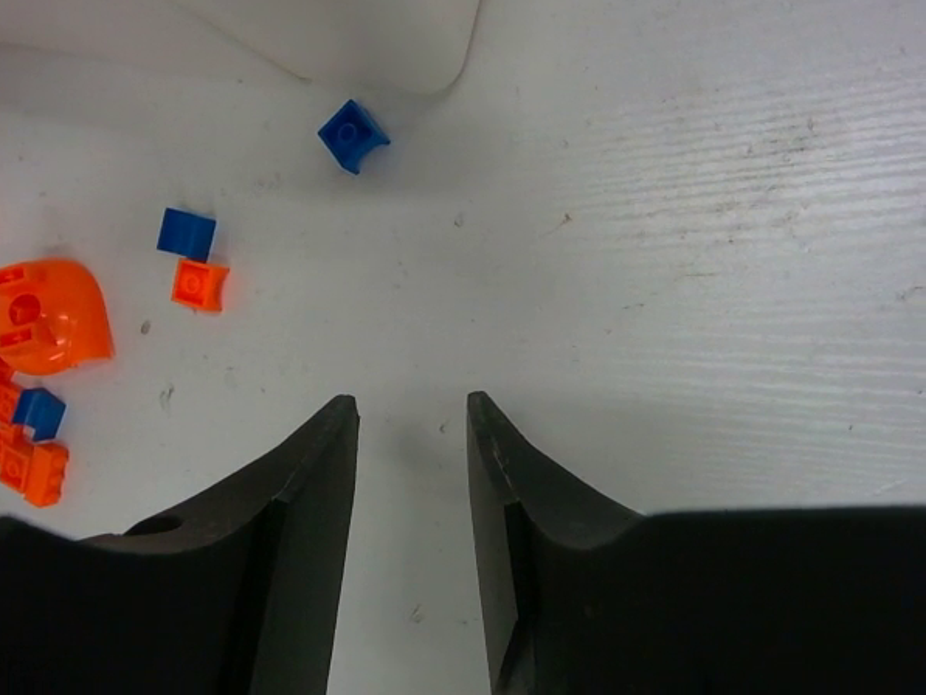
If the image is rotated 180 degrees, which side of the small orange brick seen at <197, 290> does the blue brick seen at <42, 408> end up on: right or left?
right

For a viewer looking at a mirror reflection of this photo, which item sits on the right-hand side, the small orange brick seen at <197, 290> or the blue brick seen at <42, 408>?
the blue brick

